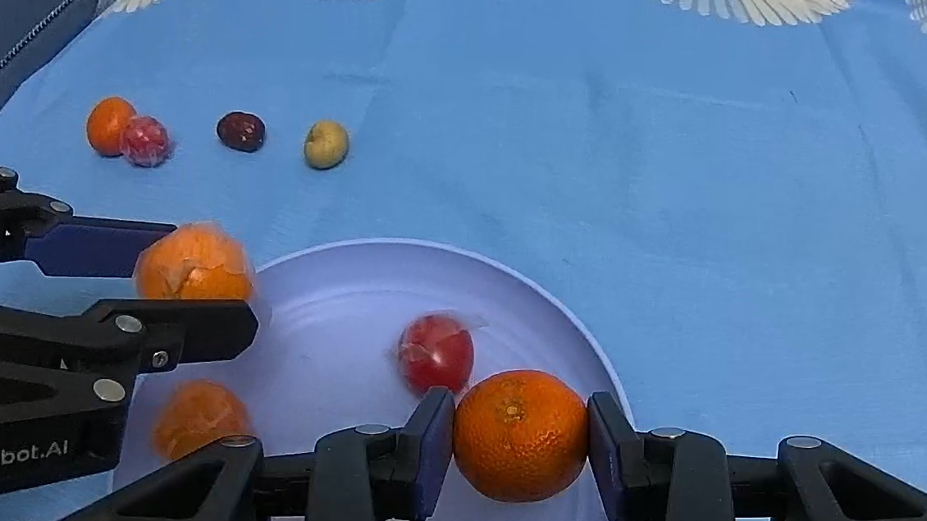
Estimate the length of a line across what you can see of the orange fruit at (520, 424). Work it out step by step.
True size ≈ 3.1 cm
Opposite edges: (520, 370), (520, 501)
Size in pixels = 501 - 370 = 131 px
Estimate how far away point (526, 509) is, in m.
0.207
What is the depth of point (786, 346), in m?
0.252
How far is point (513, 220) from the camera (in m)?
0.300
